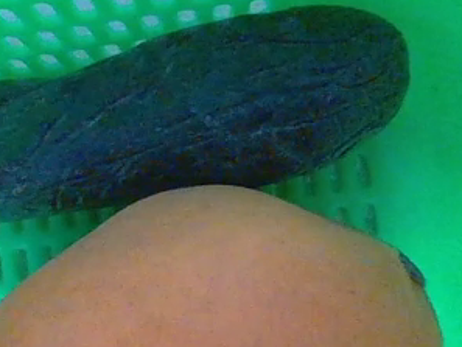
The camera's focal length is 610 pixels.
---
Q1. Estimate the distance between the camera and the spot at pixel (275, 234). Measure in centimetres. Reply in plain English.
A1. The z-distance from the camera to the spot at pixel (275, 234) is 9.4 centimetres.

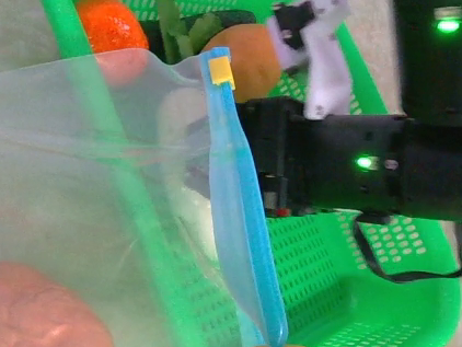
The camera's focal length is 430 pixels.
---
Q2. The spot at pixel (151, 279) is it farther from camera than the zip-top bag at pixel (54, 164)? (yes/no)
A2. No.

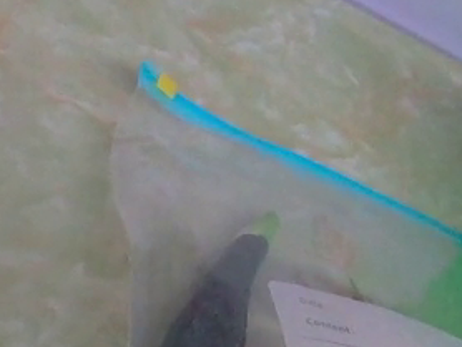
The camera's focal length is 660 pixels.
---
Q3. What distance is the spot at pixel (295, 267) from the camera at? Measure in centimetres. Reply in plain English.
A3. Looking through the camera, the spot at pixel (295, 267) is about 36.2 centimetres away.

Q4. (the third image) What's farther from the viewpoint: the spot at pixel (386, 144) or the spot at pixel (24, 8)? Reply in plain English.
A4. Of the spot at pixel (386, 144) and the spot at pixel (24, 8), the camera is farther from the spot at pixel (386, 144).

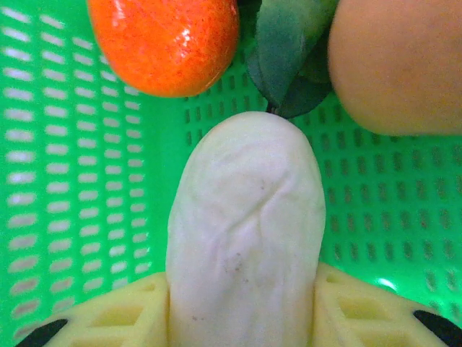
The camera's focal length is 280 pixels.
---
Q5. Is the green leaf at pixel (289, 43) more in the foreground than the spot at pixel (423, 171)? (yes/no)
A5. Yes.

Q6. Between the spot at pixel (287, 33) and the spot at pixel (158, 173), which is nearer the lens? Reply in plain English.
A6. In this photo, of the spot at pixel (158, 173) and the spot at pixel (287, 33), the one closer to the camera is the spot at pixel (287, 33).

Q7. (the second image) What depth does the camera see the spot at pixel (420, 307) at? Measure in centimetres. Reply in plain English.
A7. The camera is separated from the spot at pixel (420, 307) by 34.2 centimetres.

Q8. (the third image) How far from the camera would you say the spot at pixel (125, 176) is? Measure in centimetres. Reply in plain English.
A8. The distance between the lens and the spot at pixel (125, 176) is 33.7 centimetres.

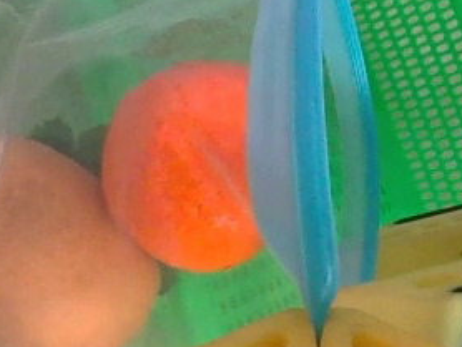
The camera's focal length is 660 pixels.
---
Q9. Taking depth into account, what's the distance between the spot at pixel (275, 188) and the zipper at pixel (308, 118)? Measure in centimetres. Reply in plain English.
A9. The spot at pixel (275, 188) and the zipper at pixel (308, 118) are 1.1 centimetres apart.

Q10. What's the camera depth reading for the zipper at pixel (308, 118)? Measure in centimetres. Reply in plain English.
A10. From the lens, the zipper at pixel (308, 118) is about 9.2 centimetres away.

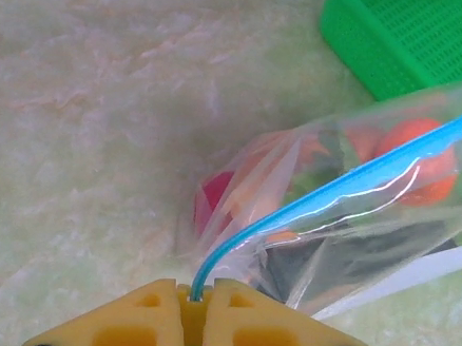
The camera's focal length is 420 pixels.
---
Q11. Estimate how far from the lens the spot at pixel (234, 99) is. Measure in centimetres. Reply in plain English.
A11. In camera coordinates, the spot at pixel (234, 99) has a depth of 41.0 centimetres.

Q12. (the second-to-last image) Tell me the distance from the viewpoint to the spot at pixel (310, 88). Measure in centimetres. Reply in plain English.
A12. The depth of the spot at pixel (310, 88) is 9.4 centimetres.

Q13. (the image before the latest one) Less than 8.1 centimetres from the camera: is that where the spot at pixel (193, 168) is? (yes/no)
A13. No.

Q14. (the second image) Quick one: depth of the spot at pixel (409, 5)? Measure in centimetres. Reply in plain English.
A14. Along the camera's viewing axis, the spot at pixel (409, 5) is 16.8 centimetres out.

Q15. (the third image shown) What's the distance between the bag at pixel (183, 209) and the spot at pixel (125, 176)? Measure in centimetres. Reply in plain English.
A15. The Euclidean distance from the bag at pixel (183, 209) to the spot at pixel (125, 176) measures 3.5 centimetres.

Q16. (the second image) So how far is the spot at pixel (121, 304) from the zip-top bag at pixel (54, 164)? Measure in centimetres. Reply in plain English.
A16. A straight line from the spot at pixel (121, 304) to the zip-top bag at pixel (54, 164) would be 10.3 centimetres long.

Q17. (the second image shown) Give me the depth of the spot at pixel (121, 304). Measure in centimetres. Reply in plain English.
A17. Looking through the camera, the spot at pixel (121, 304) is about 27.9 centimetres away.

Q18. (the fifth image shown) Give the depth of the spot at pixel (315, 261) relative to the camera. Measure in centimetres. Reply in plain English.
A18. The spot at pixel (315, 261) lies at roughly 8.7 centimetres from the camera.

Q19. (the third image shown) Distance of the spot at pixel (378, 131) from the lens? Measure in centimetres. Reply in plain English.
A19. Along the camera's viewing axis, the spot at pixel (378, 131) is 47.2 centimetres out.

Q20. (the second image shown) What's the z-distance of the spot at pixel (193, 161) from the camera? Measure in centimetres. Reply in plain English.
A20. Judging by eye, the spot at pixel (193, 161) is 27.1 centimetres from the camera.

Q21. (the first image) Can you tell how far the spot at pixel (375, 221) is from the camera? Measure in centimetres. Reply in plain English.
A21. From where the picture was taken, the spot at pixel (375, 221) is about 14.8 centimetres away.

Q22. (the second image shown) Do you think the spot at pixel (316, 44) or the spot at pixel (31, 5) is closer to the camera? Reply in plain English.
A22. Comparing how far the spot at pixel (316, 44) and the spot at pixel (31, 5) are from the camera, the nearer is the spot at pixel (316, 44).

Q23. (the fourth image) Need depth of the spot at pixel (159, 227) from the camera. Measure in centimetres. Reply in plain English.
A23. The photo places the spot at pixel (159, 227) at a depth of 14.5 centimetres.

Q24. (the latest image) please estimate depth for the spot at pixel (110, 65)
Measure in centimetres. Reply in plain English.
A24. The distance between the lens and the spot at pixel (110, 65) is 39.5 centimetres.

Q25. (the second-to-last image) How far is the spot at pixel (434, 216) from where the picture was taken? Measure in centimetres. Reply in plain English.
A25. From where the picture was taken, the spot at pixel (434, 216) is about 20.8 centimetres away.

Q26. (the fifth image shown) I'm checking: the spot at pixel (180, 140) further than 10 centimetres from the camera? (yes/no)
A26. Yes.

